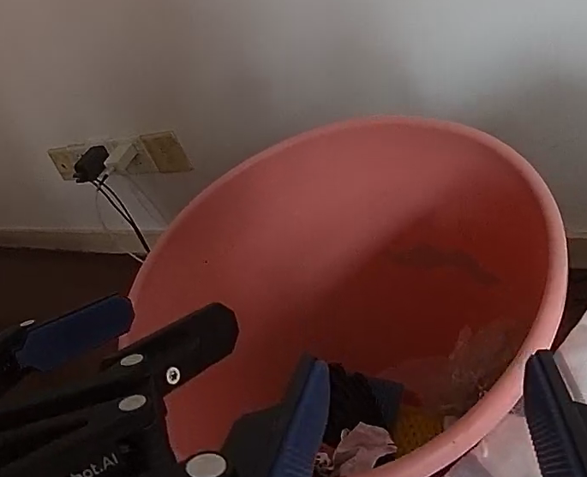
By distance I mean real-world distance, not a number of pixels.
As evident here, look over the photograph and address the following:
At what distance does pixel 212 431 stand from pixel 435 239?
18.9 cm

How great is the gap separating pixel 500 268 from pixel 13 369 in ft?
0.890

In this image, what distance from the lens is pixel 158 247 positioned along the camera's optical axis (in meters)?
0.303

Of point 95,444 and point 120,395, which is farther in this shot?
point 120,395

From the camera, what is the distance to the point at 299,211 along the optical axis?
1.141 ft

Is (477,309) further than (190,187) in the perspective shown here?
No

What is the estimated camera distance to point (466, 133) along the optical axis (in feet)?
0.857

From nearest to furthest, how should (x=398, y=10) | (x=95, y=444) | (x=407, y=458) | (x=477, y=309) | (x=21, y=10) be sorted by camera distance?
(x=95, y=444)
(x=407, y=458)
(x=477, y=309)
(x=398, y=10)
(x=21, y=10)

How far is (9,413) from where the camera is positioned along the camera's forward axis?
0.113 m

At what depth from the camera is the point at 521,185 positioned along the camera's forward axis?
0.227m

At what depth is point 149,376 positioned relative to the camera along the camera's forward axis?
0.139m

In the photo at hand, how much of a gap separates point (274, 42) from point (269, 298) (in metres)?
0.456

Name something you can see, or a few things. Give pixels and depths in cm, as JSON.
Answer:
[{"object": "bucket", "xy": [355, 223], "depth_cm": 35.6}]

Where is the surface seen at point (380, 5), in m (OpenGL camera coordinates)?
(0.094, 0.284, -0.593)

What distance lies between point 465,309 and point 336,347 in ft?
0.337

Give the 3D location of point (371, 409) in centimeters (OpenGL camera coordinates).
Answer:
(5.0, -11.8, -34.8)

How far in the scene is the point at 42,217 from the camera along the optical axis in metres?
1.413

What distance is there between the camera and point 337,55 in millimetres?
674
